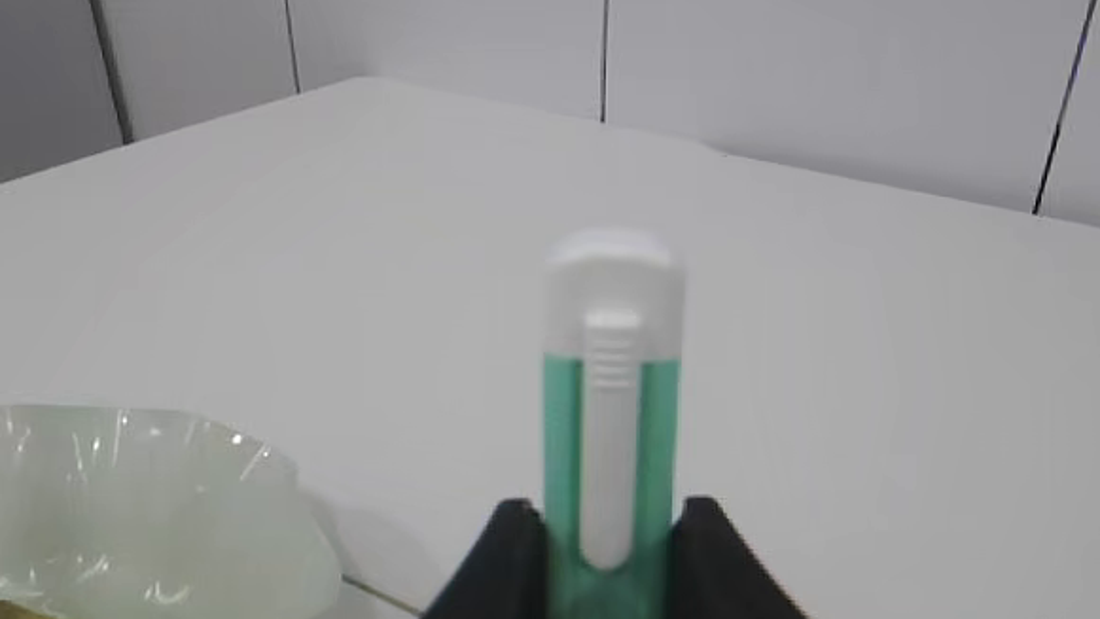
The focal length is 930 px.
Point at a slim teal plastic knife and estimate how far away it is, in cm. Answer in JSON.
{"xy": [616, 286], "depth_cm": 9.4}
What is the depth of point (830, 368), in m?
0.521
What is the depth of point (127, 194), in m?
0.727
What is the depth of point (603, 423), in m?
0.097
